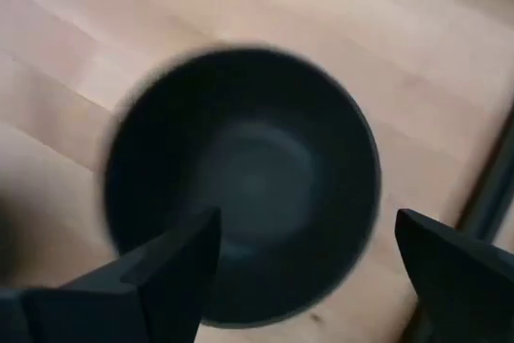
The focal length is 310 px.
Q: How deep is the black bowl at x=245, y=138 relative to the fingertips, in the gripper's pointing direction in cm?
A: 13.9cm.
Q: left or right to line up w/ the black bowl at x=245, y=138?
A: Left.
